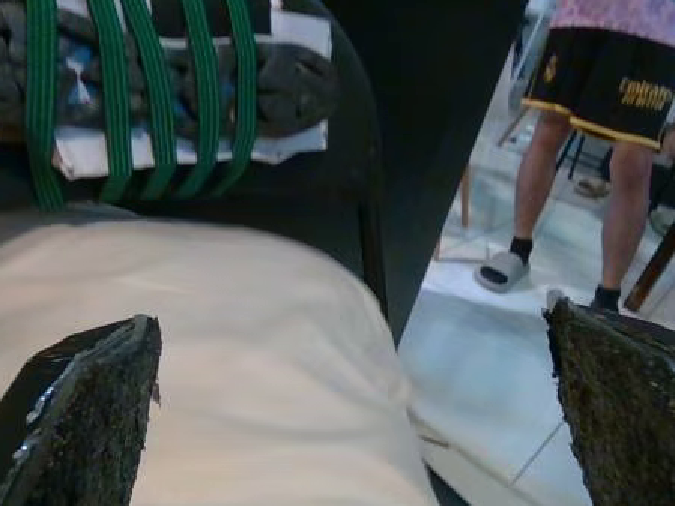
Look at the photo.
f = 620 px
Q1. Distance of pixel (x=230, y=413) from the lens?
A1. 27.2 cm

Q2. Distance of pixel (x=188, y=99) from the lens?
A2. 38.2 cm

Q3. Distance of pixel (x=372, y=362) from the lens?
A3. 40.9 cm

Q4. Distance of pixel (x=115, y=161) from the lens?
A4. 35.3 cm

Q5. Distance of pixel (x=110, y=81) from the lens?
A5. 34.1 cm

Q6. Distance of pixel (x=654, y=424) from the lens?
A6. 7.6 cm

